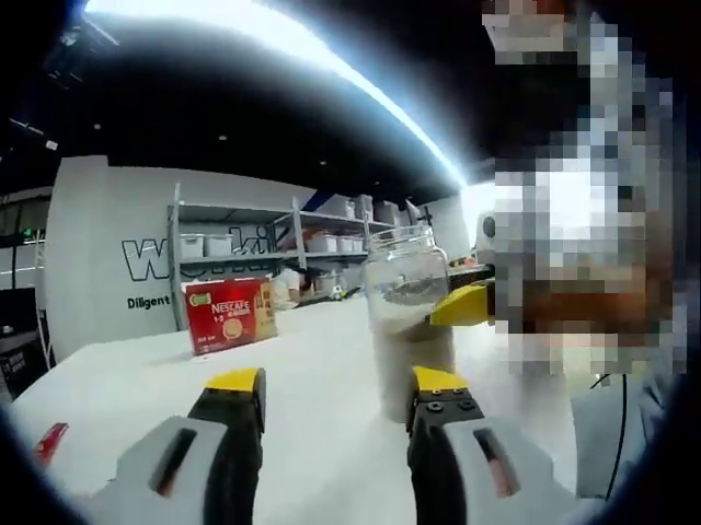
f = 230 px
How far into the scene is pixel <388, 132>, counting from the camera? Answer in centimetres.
Roughly 272.1 cm
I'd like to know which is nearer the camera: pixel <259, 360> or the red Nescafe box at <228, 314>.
Pixel <259, 360>
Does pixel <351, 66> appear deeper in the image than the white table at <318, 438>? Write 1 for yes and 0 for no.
1
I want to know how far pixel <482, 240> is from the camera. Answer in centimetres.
Roughly 22.1 cm
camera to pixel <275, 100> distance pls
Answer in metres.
Roughly 1.805 m
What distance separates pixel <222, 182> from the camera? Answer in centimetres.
Roughly 272.5 cm
